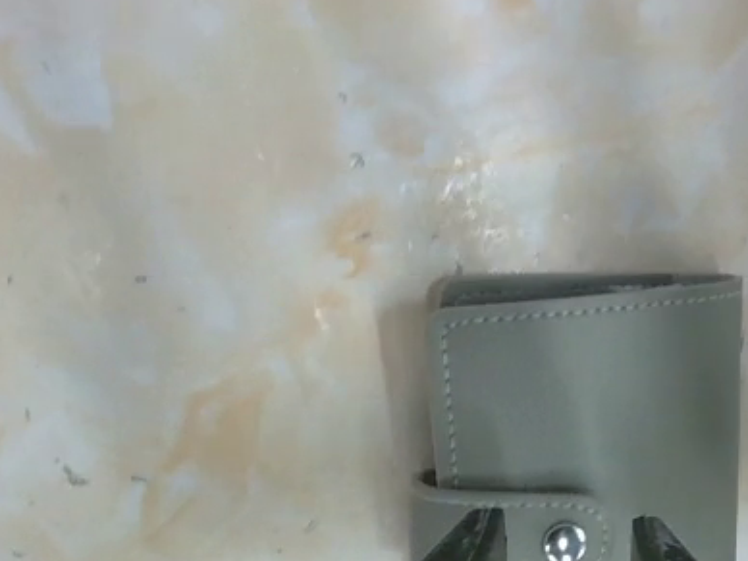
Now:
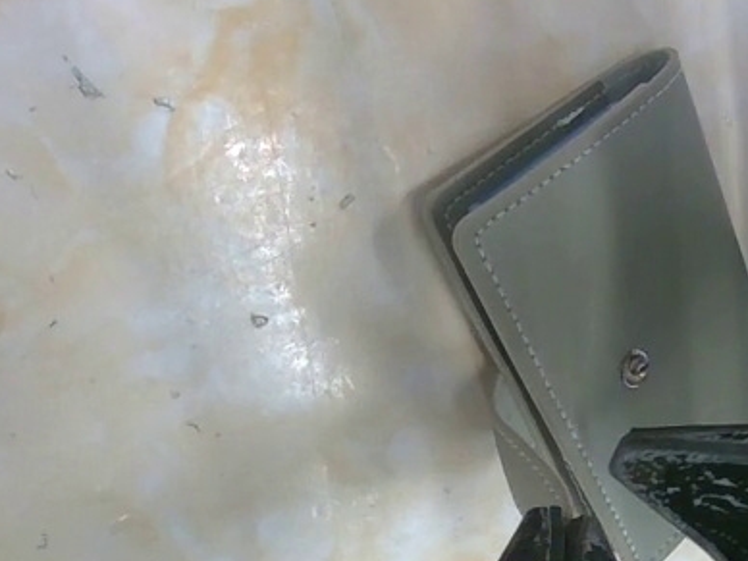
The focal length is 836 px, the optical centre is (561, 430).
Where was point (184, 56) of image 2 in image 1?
[156, 439]
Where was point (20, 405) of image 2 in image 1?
out of view
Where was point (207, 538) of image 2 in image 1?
out of view
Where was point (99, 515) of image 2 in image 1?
out of view
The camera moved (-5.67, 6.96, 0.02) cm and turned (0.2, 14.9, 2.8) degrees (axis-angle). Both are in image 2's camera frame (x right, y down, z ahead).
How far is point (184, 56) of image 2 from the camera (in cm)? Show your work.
Match in image 1: (156, 439)
Lens distortion: small
With the camera's turn undone = (156, 439) rotated by (-0.2, -14.9, -2.8) degrees = (-158, 473)
Shift in y = 473 − 56 = 417 px
Pixels from centre = 473 − 430 = 43 px
Depth = (focal length × move down − pixels from centre × move ahead) ÷ shift = (836 × 6.96 − 43 × 0.02) ÷ 417 = (5818.56 − 0.86) ÷ 417 = 5817.7 ÷ 417 = 14.0 cm
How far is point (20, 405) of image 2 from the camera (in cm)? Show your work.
Match in image 1: out of view, so can't triangulate
Depth by eye ≈ 13.4 cm
